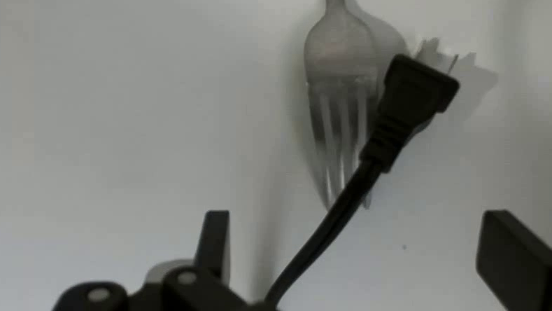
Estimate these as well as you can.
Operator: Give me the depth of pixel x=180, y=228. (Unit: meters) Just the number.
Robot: 0.204
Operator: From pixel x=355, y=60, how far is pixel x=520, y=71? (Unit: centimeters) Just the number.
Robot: 6.9
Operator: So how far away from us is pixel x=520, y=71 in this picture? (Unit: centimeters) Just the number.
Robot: 20.7
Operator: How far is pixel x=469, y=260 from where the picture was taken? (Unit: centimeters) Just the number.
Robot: 21.6
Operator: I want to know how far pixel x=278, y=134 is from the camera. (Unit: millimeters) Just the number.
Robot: 202
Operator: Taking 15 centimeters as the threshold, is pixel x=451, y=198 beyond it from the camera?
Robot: yes
